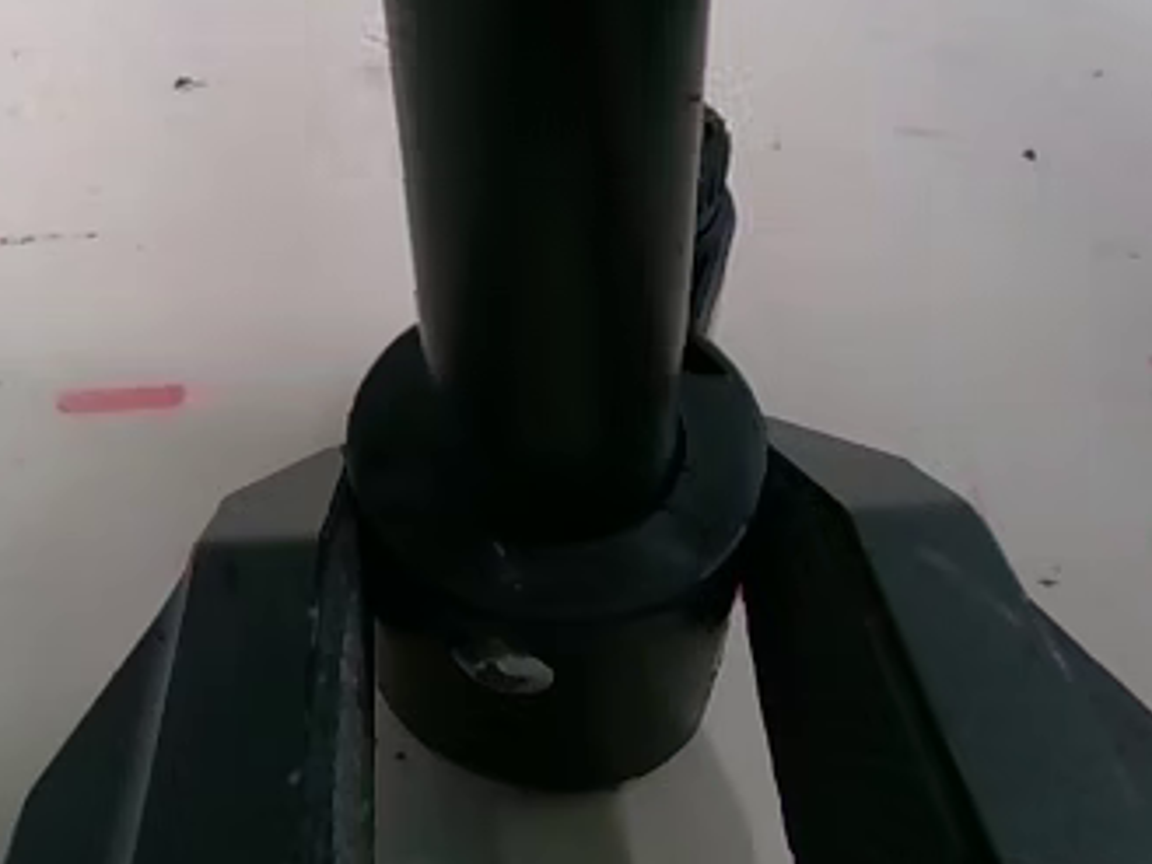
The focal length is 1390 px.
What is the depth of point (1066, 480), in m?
0.12
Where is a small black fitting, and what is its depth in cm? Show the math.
Location: (544, 662)
Edges: (367, 554), (734, 571)
Size in pixels = sqrt((734 - 367)^2 + (571 - 554)^2) = 367 px
Real size: about 2.2 cm
Depth = focal length * real size / size in pixels = 1390 * 2.2 / 367 = 8.3 cm
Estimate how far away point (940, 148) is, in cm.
14.4
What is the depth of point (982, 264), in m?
0.13
